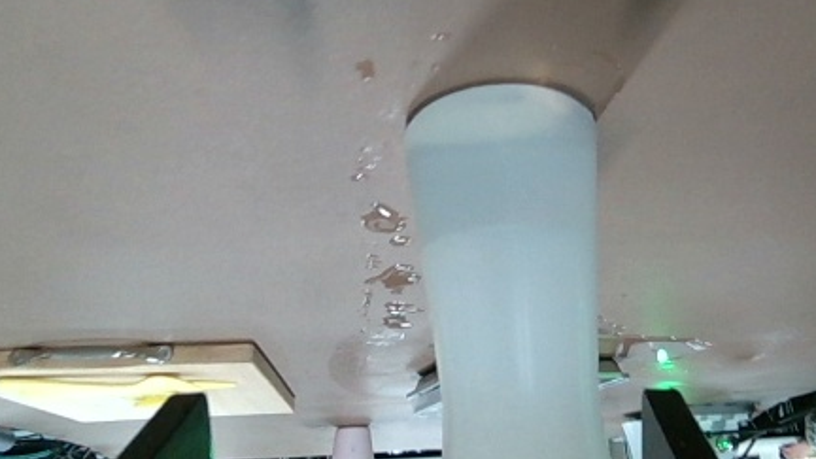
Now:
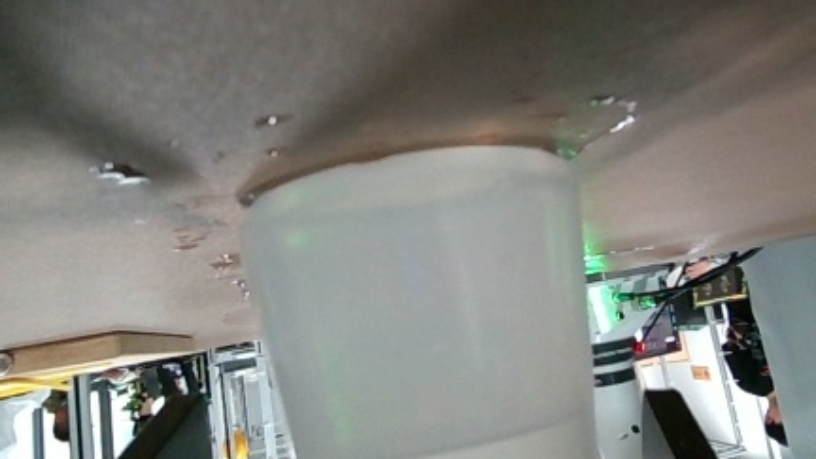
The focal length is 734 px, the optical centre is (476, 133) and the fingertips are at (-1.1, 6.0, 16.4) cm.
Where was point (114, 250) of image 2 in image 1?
[295, 175]
